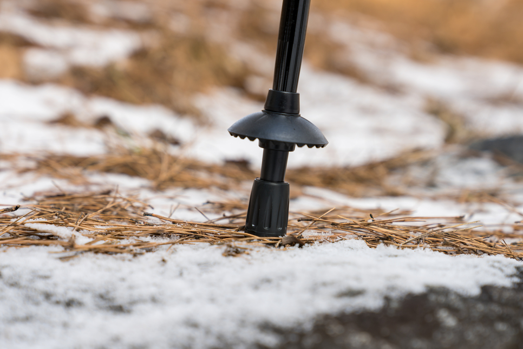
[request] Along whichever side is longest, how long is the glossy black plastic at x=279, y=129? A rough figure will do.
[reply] 0.05 m
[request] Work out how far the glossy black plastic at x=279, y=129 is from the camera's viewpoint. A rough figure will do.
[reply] 0.26 m
